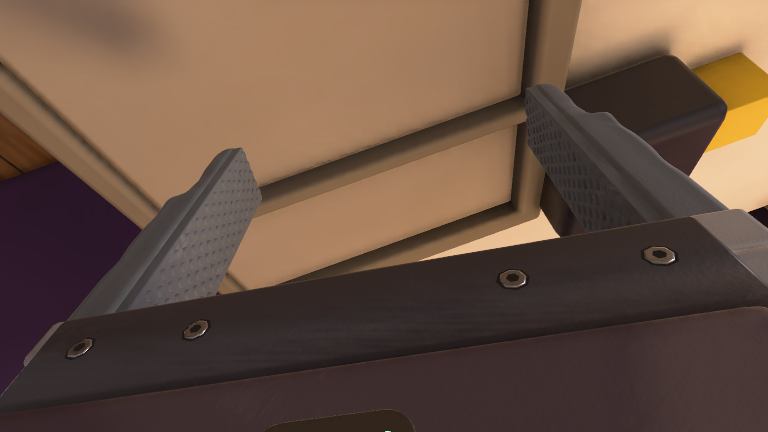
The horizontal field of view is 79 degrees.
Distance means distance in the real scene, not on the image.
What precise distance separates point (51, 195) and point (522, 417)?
1.261 meters

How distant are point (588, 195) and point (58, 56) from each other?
0.742 feet

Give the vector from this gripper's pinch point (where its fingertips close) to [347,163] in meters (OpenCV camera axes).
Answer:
(-0.025, -0.007, 0.125)

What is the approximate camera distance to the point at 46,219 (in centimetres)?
100.9

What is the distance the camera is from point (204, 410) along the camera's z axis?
5.9 centimetres

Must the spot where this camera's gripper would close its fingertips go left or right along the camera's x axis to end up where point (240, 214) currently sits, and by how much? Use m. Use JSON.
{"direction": "left", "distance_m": 0.053}

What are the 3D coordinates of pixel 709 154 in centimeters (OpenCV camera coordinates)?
(35.0, -6.6, 49.7)

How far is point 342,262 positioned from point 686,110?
0.286 metres

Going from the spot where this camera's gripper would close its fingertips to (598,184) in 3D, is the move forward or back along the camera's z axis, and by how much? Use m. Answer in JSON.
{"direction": "back", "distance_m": 0.071}

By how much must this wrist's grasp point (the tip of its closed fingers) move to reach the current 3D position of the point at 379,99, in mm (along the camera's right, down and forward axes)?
(-3, -43, 97)

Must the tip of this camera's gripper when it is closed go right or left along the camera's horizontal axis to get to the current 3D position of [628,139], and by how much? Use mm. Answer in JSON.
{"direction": "right", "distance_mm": 63}

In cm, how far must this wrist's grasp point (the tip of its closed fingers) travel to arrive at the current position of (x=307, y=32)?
9.0

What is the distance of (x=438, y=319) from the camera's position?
6.5 centimetres

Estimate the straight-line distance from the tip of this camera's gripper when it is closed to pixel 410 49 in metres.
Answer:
0.101

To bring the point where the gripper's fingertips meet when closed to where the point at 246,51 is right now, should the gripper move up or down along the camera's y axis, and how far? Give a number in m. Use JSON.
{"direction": "up", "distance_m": 0.054}

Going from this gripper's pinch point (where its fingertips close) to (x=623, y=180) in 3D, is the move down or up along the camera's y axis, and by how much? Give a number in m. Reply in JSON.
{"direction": "down", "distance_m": 0.020}

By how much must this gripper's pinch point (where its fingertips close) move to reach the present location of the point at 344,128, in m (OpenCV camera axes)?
(-0.025, -0.027, 0.108)

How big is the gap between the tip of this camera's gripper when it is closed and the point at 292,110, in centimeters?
10.6

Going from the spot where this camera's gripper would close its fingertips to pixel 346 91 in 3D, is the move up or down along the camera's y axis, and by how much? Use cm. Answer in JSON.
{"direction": "up", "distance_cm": 4.5}

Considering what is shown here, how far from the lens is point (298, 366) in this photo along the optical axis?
0.063 meters
